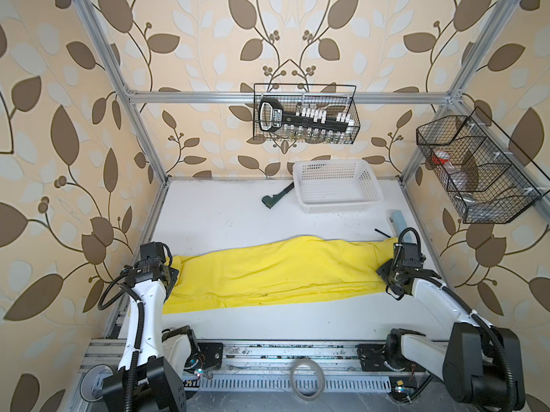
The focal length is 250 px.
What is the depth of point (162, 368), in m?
0.40
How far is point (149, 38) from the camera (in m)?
0.81
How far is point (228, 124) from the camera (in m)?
1.04
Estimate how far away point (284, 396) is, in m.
0.70
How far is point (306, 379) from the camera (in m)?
0.72
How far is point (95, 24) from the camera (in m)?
0.76
